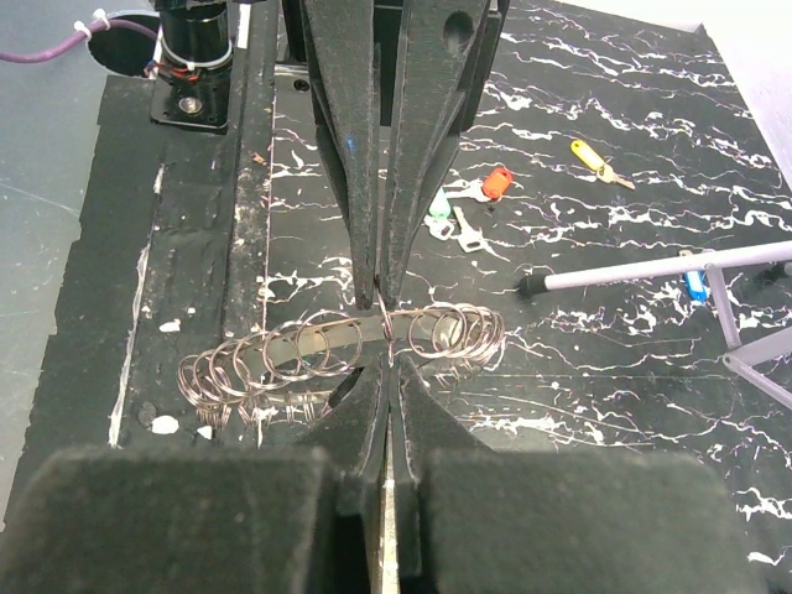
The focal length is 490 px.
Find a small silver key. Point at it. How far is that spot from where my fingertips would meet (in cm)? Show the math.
Where the fingertips would meet: pixel (391, 366), depth ≈ 14.9 cm
Small silver key: pixel (472, 240), depth ≈ 48.6 cm
Ahead = object depth − fingertip depth = 48.6 − 14.9 = 33.7 cm
Right of the fingertips ≈ 7.7 cm
Down from the fingertips ≈ -8.1 cm
Straight-line distance = √(ahead² + right² + down²) = √(33.7² + 7.7² + (-8.1)²) = 35.5 cm
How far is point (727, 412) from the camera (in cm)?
47.6
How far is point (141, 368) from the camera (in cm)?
35.8
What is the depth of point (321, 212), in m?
0.456
